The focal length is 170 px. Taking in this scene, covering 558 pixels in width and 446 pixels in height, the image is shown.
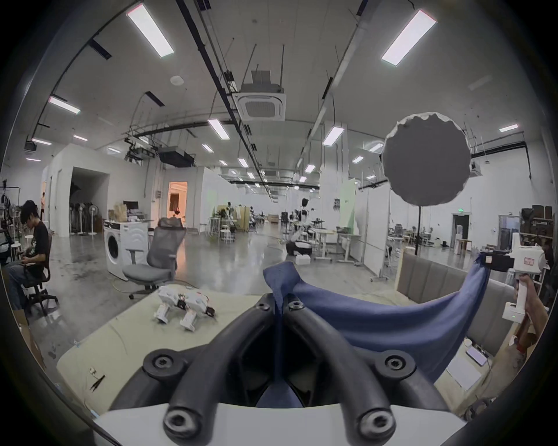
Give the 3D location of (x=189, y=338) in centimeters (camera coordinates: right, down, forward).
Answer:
(-44.1, 56.3, 59.5)

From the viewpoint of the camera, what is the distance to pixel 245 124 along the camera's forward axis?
645.4 cm

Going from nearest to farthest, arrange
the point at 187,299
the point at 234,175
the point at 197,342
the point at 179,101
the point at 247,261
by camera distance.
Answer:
the point at 197,342 → the point at 187,299 → the point at 247,261 → the point at 179,101 → the point at 234,175

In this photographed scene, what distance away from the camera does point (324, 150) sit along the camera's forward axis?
6142 mm

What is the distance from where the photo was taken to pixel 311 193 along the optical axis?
757.0cm

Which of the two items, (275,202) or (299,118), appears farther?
(275,202)

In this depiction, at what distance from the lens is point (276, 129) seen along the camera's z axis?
6.670 meters

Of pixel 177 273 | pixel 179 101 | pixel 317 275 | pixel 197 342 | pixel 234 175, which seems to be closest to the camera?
pixel 197 342

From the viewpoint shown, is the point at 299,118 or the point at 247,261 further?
the point at 299,118

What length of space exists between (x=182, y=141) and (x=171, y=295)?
7.478 m

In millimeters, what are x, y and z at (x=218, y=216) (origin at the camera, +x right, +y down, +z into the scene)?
(-2441, -275, 6333)

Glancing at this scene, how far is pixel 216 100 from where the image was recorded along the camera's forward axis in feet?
14.305

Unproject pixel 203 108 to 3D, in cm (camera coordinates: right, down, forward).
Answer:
(-285.7, -432.1, 479.9)

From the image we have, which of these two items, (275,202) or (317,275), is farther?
(275,202)

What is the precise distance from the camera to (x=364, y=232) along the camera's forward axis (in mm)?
3591

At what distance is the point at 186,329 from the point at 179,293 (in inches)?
16.99

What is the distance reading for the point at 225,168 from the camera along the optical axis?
7.458 meters

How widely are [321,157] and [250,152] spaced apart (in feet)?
10.185

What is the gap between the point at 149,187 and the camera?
5.603 metres

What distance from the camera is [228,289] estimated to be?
2.217m

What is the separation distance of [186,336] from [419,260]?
160.0cm

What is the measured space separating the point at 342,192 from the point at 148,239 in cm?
485.0

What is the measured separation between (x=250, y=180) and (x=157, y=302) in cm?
748.6
